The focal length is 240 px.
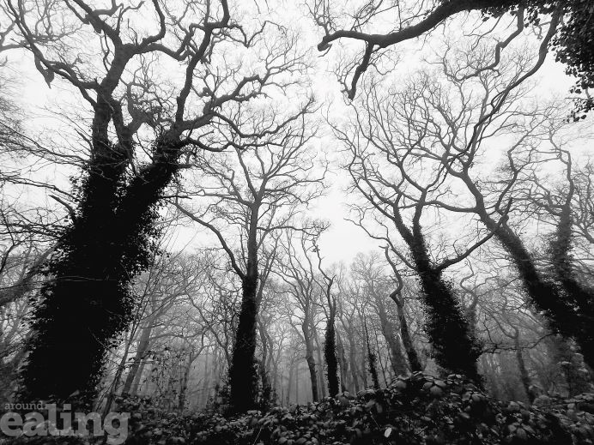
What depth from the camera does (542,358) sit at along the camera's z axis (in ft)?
82.6

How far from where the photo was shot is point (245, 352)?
9.28m

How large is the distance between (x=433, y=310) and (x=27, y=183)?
38.5 feet

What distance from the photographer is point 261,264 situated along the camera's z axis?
50.0 feet

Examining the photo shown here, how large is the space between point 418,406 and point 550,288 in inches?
485

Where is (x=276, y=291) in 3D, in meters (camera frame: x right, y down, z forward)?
(-1.61, 5.50, 19.17)

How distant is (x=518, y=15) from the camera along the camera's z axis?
5023mm

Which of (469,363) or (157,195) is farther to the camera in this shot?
(469,363)

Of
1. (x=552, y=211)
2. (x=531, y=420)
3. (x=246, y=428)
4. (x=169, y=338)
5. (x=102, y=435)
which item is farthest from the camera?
(x=169, y=338)

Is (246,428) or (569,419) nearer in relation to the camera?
(569,419)

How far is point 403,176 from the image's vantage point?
11305 mm

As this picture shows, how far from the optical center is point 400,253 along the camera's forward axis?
11406 millimetres

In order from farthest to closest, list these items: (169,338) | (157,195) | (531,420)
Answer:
(169,338) → (157,195) → (531,420)

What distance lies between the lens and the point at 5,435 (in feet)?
8.96

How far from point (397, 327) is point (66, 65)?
21.3m

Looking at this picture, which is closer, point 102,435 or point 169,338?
point 102,435

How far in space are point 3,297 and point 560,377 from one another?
28.4 m

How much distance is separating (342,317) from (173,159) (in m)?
22.8

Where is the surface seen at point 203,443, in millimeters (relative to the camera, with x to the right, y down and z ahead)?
(-1220, 2900, 3137)

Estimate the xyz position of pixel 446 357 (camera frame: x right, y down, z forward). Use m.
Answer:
(5.54, 4.98, 8.85)

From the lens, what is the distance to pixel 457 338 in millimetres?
8805

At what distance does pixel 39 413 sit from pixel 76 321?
296cm

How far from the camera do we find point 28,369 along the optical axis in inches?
184
